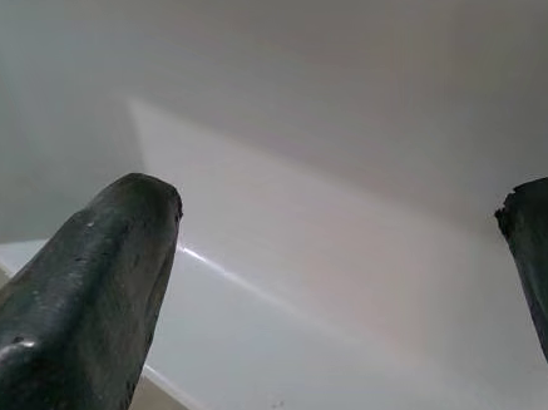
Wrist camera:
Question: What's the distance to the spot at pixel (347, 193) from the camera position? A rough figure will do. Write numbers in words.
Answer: seven inches

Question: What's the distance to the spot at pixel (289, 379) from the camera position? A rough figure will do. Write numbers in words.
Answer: nine inches

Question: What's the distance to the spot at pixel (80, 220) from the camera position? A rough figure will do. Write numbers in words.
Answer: three inches

